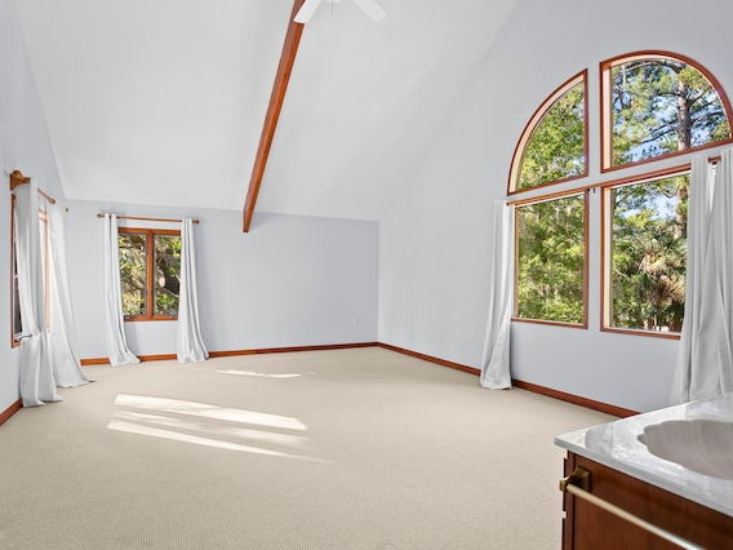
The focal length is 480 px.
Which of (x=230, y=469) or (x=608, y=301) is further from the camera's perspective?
(x=608, y=301)

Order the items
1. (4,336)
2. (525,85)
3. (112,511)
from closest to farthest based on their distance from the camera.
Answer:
(112,511) < (4,336) < (525,85)

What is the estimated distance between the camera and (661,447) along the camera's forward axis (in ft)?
4.07

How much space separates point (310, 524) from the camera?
7.58ft

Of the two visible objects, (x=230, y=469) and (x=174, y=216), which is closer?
(x=230, y=469)

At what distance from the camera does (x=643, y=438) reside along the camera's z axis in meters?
1.17

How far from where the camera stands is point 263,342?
24.3 feet

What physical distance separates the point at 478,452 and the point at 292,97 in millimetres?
4400

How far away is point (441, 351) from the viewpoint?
6545 mm

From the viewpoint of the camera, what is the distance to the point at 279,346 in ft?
24.7

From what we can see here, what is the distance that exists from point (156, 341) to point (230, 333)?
3.34 ft

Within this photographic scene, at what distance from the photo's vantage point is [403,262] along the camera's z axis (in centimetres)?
755

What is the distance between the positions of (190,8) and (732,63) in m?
4.61

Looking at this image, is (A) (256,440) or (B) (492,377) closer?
(A) (256,440)

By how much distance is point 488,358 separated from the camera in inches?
210

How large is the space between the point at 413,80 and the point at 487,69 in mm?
891

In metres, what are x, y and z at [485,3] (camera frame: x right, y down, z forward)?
(1.31, -2.99, 5.24)

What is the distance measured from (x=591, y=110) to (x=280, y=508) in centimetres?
429

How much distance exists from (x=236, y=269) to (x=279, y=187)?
1392mm

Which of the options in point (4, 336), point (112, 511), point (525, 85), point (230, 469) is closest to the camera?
point (112, 511)

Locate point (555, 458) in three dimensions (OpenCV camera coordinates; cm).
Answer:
(125, 122, 317)

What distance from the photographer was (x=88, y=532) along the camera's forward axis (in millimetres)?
2214

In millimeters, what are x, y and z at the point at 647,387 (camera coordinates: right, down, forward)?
(2297, 923, 3912)
